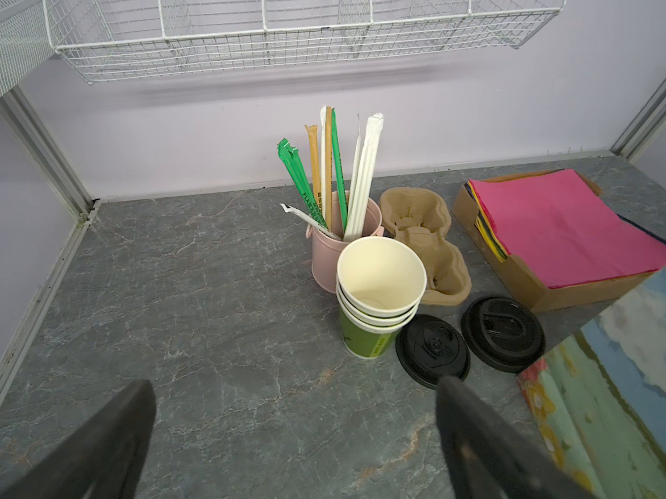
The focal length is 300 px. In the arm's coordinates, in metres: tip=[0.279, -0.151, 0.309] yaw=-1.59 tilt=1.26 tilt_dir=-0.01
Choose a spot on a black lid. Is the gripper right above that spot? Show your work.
Black lid: pixel (433, 355)
Where the gripper would land: below the image
Gap right in the image: about 0.174 m
Gap up in the image: about 0.129 m
Image right, in the arm's axes = (cos(yaw), sin(yaw)) = (cos(-1.59), sin(-1.59)) = (-0.019, -1.000)
Image up, in the arm's axes = (-sin(yaw), cos(yaw)) = (1.000, -0.019)
Move = gap right * image right + gap up * image up = 0.174 * (-0.019, -1.000) + 0.129 * (1.000, -0.019) = (0.126, -0.176) m
Goal = tip + move = (0.279, -0.151) + (0.126, -0.176) = (0.405, -0.327) m
Length of the move = sqrt(0.126^2 + (-0.176)^2) = 0.216 m
Lined up (within 0.02 m)? 0.216 >= 0.02, so no
